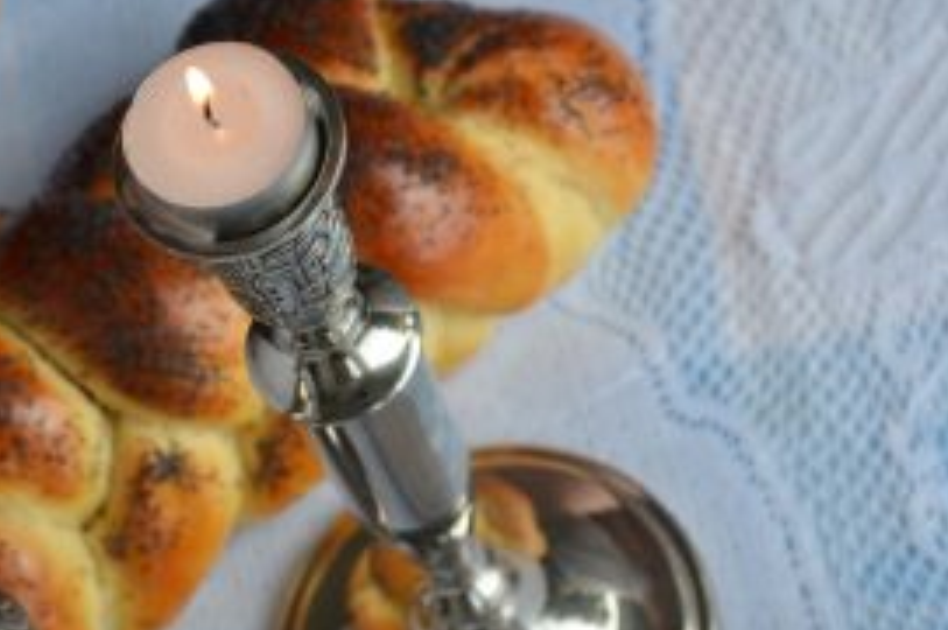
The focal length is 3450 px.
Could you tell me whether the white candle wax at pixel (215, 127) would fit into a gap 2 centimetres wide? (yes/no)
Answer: No.
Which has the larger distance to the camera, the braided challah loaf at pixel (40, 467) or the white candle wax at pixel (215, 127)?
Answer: The braided challah loaf.
